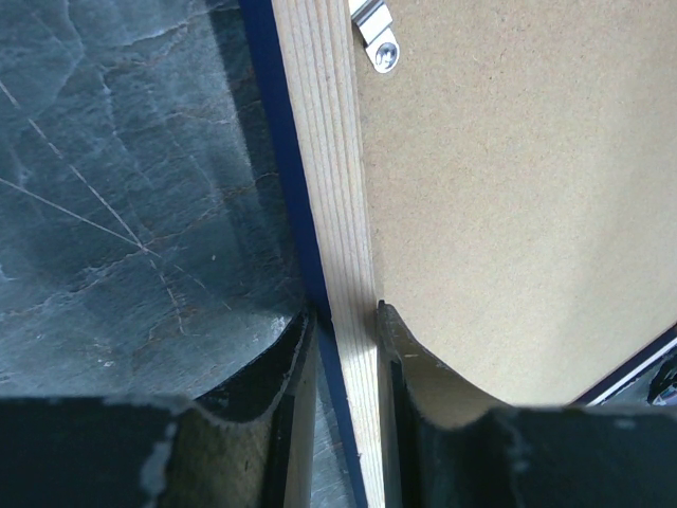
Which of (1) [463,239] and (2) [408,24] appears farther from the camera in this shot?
(1) [463,239]

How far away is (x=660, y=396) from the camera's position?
1.830 ft

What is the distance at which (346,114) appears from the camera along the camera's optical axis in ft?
0.341

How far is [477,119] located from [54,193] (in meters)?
0.110

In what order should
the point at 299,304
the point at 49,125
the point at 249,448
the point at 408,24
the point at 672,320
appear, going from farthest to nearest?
the point at 672,320
the point at 299,304
the point at 408,24
the point at 49,125
the point at 249,448

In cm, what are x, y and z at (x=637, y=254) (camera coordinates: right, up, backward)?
(16.7, 0.0, -24.9)

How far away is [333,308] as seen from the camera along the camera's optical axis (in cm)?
13.4

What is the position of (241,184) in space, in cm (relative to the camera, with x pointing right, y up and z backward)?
(-2.4, 1.7, -11.5)

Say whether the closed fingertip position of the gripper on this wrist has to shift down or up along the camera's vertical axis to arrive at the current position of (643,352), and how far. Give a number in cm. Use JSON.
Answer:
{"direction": "down", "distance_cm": 6.7}

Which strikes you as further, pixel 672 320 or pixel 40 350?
pixel 672 320

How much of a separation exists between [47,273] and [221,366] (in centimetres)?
6.0

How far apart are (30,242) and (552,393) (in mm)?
315

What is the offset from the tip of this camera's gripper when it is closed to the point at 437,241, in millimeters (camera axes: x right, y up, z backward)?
(30, 23, -6)

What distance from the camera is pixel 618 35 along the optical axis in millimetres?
144

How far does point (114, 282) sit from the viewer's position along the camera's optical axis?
111 millimetres

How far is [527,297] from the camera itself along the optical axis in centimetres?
21.0

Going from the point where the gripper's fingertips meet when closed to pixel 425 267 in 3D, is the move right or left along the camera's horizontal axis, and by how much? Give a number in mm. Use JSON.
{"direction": "right", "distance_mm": 27}

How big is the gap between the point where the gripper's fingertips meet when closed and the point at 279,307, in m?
0.022

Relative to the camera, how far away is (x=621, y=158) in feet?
0.606

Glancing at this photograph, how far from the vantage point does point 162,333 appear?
0.418 feet

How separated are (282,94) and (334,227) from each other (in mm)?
36

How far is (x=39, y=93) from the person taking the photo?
0.275ft

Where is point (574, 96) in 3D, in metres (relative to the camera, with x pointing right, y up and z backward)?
(0.079, 0.053, -0.150)

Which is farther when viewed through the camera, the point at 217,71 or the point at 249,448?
the point at 217,71

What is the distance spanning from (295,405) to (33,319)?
0.073 m

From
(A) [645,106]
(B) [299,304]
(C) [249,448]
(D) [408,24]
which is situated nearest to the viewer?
(C) [249,448]

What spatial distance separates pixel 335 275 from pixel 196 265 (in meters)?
0.037
